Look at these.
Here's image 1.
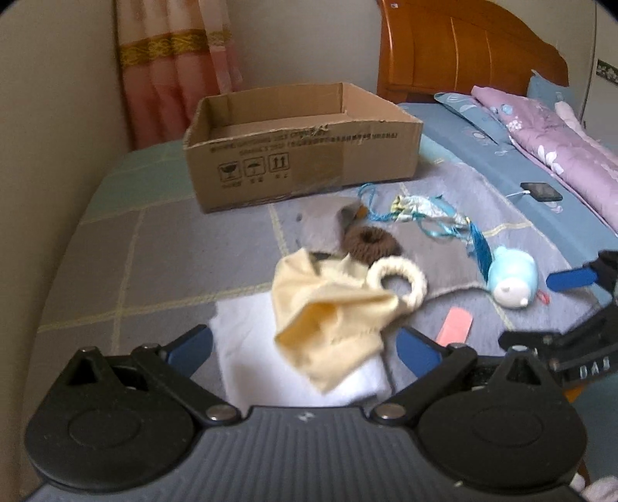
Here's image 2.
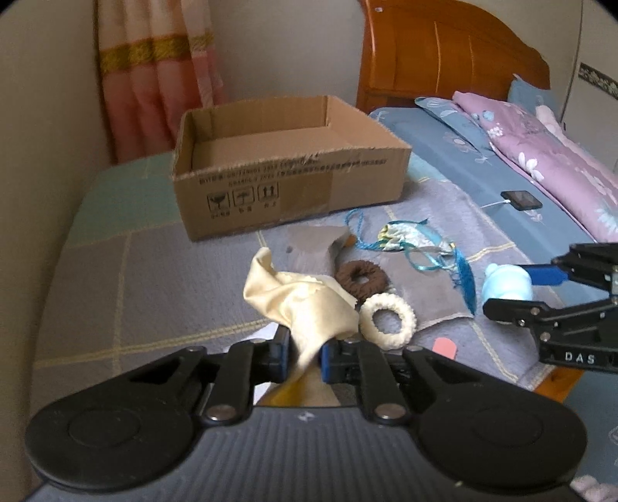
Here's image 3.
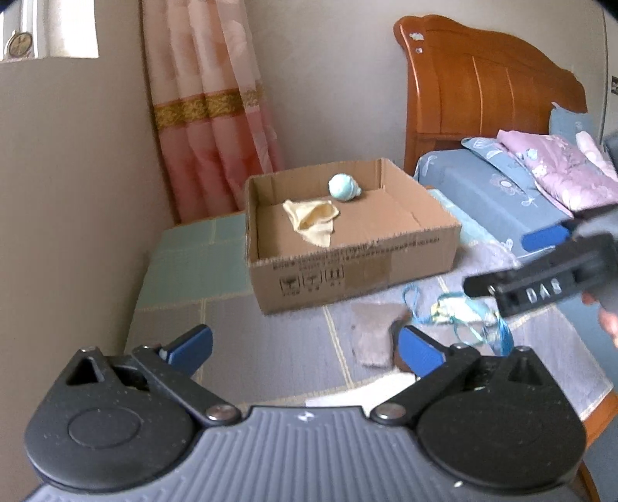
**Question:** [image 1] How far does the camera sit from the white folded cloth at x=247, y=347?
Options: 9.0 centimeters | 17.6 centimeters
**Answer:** 17.6 centimeters

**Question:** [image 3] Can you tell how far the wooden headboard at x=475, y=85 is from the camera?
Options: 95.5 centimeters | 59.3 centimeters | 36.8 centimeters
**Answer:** 95.5 centimeters

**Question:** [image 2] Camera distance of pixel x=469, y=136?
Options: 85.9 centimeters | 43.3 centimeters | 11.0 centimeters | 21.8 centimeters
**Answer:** 85.9 centimeters

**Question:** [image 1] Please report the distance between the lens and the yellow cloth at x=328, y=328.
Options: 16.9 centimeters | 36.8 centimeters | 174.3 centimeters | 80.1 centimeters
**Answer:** 16.9 centimeters

